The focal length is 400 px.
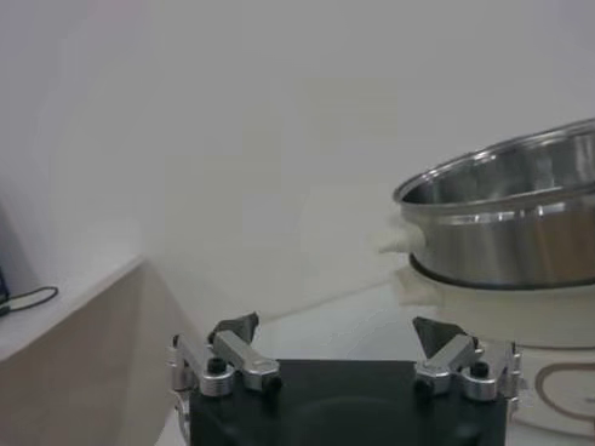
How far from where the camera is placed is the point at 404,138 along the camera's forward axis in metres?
0.72

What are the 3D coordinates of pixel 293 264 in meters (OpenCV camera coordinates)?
(-0.006, 0.082, 0.783)

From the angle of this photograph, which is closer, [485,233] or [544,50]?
[485,233]

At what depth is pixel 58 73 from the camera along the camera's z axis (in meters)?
0.76

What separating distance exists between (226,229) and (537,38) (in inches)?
25.90

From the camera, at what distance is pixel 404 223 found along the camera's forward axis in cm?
40.0

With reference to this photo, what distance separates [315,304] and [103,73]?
587 millimetres

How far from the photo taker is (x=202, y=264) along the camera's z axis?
0.80 meters

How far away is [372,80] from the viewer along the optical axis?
711 millimetres

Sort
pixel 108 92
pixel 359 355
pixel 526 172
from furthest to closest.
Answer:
pixel 108 92, pixel 359 355, pixel 526 172

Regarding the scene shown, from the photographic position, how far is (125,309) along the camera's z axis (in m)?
0.83

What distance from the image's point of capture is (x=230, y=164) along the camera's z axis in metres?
0.76

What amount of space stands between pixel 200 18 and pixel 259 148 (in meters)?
0.25

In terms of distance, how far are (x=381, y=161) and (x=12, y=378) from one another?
90.4 centimetres

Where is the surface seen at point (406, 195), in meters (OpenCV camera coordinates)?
(0.130, -0.032, 0.468)

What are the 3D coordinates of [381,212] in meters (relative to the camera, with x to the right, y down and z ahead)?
(0.159, -0.019, 0.751)

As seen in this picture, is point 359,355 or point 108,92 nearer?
point 359,355

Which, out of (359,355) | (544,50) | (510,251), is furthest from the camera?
(544,50)

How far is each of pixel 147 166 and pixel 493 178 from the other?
60.7 centimetres

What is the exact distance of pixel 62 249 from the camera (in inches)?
32.41

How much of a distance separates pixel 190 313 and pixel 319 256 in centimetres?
28.8

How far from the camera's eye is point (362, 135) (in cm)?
73.0

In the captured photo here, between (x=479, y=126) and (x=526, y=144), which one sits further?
(x=479, y=126)
